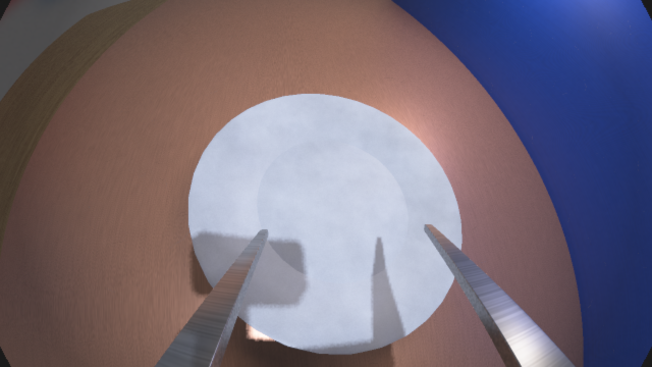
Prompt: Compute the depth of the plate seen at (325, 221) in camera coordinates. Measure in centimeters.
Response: Somewhere near 18.0 cm.

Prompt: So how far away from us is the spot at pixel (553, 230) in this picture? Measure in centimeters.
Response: Approximately 27.0 cm.

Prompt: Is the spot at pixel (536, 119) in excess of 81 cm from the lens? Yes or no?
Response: no

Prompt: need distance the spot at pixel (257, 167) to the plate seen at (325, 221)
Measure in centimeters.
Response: Best guess: 7.4 cm.

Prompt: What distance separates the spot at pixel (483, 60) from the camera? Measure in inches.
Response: Its depth is about 19.1 in.

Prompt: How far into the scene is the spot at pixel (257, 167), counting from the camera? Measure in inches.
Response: The spot at pixel (257, 167) sits about 7.4 in away.

